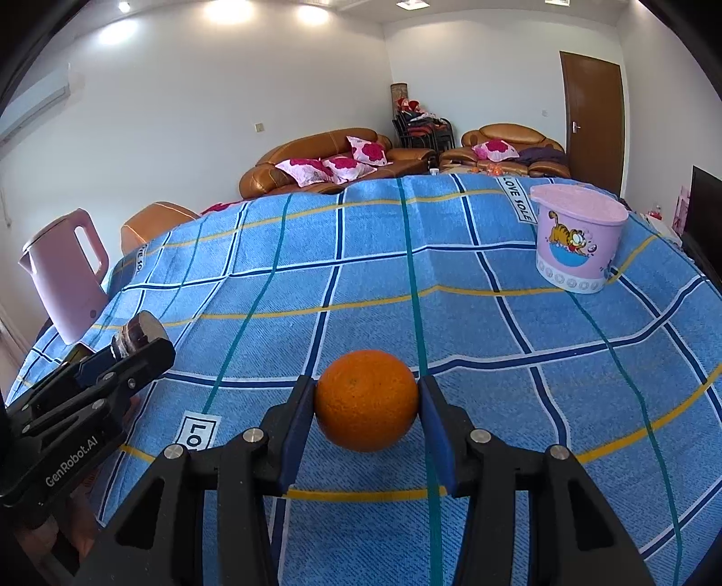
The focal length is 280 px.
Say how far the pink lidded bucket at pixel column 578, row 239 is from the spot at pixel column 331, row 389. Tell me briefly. Best guess: 8.9 inches.
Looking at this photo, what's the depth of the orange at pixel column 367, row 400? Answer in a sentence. It's about 4.0 inches away.
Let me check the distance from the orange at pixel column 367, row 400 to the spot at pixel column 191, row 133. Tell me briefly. Around 104.6 inches, point to point.
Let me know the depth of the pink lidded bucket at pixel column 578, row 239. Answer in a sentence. The pink lidded bucket at pixel column 578, row 239 sits about 7.0 inches away.
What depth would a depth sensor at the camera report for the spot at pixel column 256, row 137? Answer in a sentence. That's 85.1 inches.
